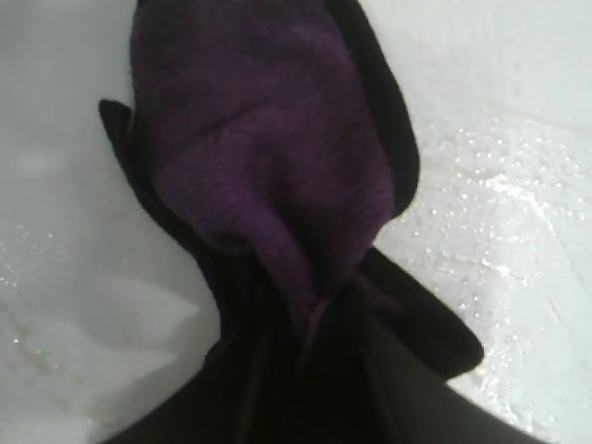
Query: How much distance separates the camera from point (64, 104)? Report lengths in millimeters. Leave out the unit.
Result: 127
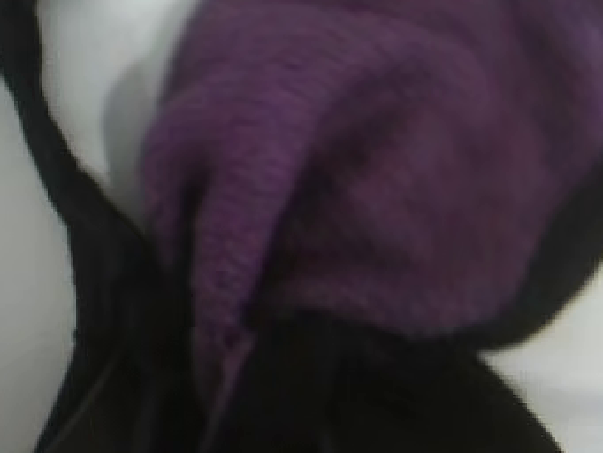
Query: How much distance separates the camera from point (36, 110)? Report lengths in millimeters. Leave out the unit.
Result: 133
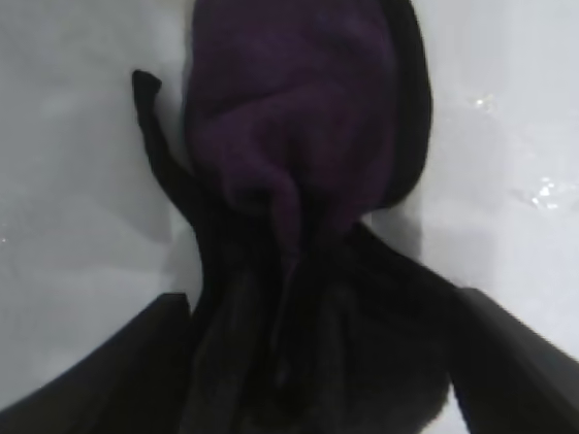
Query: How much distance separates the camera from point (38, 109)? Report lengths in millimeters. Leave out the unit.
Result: 155
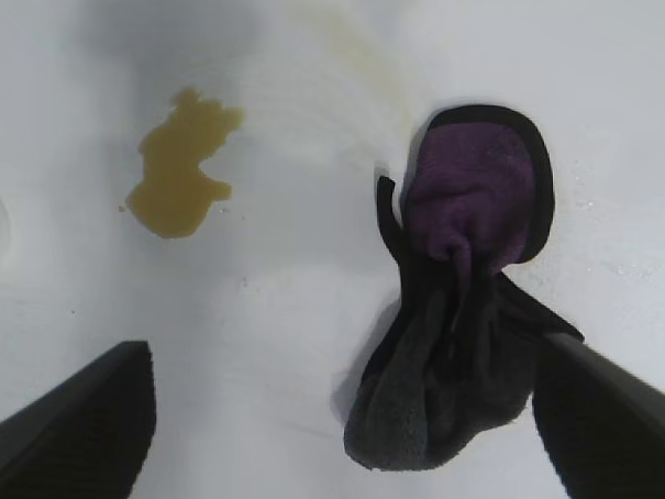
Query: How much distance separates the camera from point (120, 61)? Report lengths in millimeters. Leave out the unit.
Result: 299
